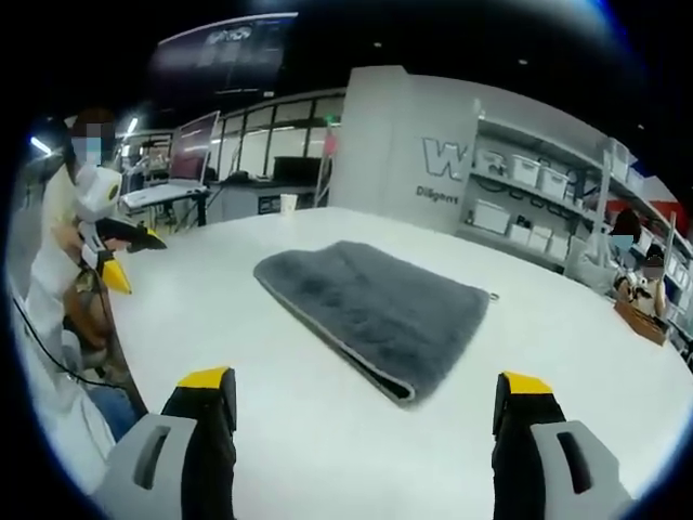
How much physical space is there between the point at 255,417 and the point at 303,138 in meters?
4.193

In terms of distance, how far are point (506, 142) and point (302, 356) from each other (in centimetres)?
290.1

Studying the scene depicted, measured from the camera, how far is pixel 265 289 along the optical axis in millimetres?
352

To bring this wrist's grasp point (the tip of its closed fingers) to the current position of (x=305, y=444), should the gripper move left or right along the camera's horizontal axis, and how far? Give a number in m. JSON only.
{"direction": "left", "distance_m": 0.055}

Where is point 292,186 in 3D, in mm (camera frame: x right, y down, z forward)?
(-751, -931, 2388)

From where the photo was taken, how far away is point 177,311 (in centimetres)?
24.6

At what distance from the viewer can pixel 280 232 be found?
2.189ft

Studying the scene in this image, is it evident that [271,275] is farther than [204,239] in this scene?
No

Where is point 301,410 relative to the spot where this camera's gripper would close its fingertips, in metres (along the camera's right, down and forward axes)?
(-0.063, 0.070, 0.045)

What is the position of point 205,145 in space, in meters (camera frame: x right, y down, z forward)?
(-0.463, -0.371, 0.496)

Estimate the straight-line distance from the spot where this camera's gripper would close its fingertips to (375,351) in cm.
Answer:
12.2

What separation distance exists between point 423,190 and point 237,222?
2.372 m

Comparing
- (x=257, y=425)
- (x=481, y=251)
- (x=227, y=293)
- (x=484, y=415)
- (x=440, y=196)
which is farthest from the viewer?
(x=440, y=196)

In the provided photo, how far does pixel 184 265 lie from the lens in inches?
14.37

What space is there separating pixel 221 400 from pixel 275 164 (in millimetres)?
4048

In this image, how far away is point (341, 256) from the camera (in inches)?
19.45

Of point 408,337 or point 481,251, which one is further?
point 481,251

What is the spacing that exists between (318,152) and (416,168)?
1.785 metres

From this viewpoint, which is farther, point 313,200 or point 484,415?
point 313,200

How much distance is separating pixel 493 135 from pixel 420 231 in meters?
2.025

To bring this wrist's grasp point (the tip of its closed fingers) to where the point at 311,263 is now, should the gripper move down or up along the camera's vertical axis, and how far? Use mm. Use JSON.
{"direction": "up", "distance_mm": 67}

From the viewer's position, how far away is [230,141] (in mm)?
4138

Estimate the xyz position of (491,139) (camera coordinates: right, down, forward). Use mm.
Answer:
(1512, -1503, 2013)

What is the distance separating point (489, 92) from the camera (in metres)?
1.842

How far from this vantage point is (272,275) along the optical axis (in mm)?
368

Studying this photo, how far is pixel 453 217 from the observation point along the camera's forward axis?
8.308ft

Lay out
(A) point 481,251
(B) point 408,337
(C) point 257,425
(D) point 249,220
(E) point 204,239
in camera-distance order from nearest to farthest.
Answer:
(C) point 257,425
(B) point 408,337
(E) point 204,239
(D) point 249,220
(A) point 481,251
